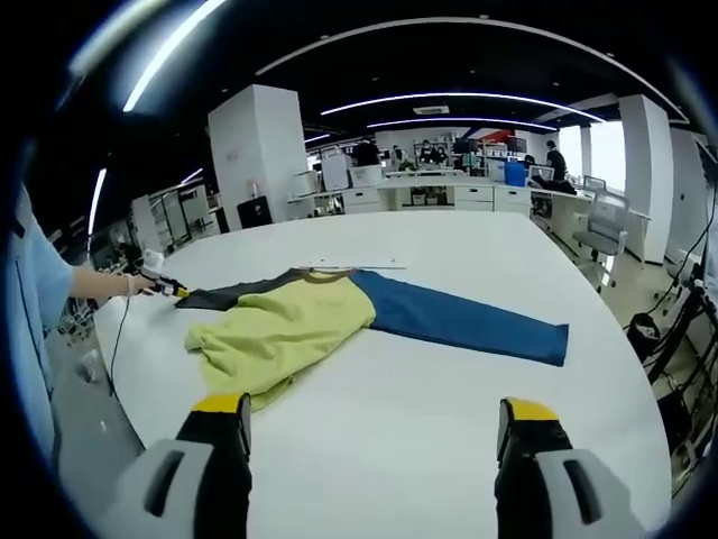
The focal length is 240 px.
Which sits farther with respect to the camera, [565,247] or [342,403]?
[565,247]

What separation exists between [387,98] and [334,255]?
15.343 ft

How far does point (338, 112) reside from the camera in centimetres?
431.5

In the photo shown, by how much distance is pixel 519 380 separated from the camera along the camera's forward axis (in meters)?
0.231

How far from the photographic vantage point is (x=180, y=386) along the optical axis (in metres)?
0.274

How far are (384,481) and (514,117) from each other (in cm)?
722.7

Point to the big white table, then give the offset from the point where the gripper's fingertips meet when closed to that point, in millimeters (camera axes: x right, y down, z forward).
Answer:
(471,438), offset (89, 94, 58)

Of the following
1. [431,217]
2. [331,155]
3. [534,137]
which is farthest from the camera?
[534,137]

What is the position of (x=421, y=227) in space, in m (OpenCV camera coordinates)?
(0.180, -0.215, 0.812)

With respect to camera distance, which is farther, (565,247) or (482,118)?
(482,118)

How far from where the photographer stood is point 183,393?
262mm

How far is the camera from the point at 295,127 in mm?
2663

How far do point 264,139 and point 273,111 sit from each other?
0.486 meters

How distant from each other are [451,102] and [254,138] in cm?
456.5

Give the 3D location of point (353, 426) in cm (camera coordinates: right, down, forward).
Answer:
(-1.8, 14.7, 22.2)

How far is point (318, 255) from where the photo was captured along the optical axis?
2.266ft

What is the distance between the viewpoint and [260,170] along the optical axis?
236.3 cm

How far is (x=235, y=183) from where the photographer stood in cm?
252.4
